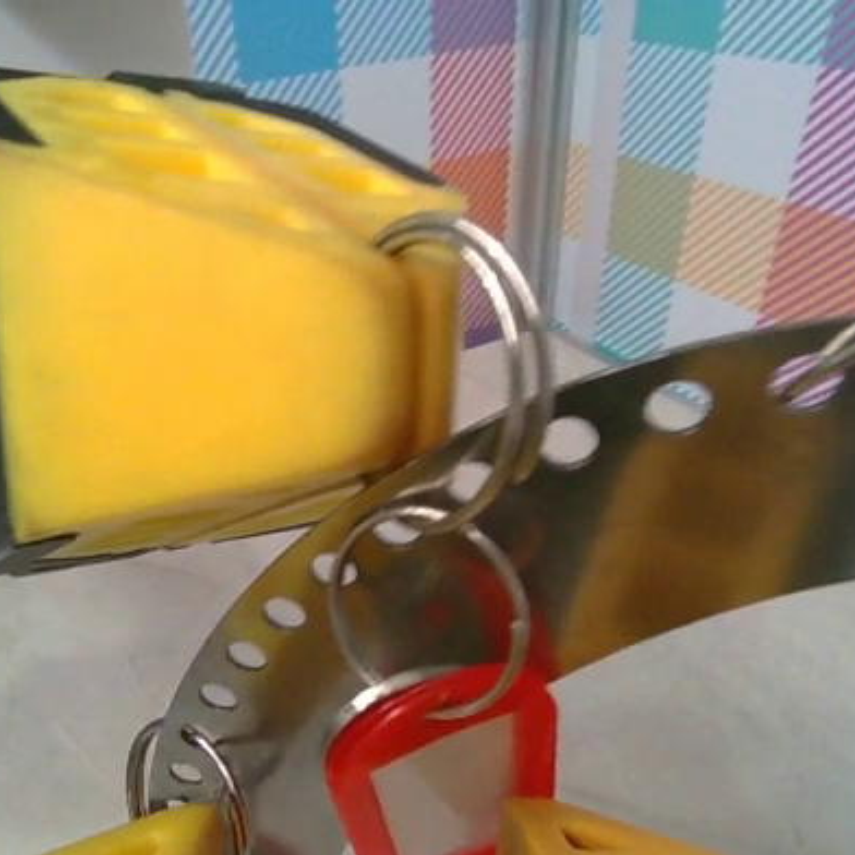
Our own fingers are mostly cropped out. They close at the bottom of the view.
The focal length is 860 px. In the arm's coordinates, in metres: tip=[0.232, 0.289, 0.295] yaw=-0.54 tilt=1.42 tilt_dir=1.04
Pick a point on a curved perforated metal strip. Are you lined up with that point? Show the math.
Curved perforated metal strip: pixel (705, 467)
Spot straight below the gripper: (359, 849)
Offset right in the image ≈ 0.029 m
Offset up in the image ≈ 0.002 m
Image right, in the arm's axes = (cos(yaw), sin(yaw)) = (cos(-0.54), sin(-0.54)) = (0.858, -0.514)
Image up, in the arm's axes = (-sin(yaw), cos(yaw)) = (0.514, 0.858)
Move = offset right × image right + offset up × image up = 0.029 × (0.858, -0.514) + 0.002 × (0.514, 0.858) = (0.026, -0.013) m
Goal = tip + move = (0.232, 0.289) + (0.026, -0.013) = (0.258, 0.276) m
Length of the move = √(0.026² + (-0.013)²) = 0.029 m
Lined up (within 0.02 m)? 0.029 ≥ 0.02, so no
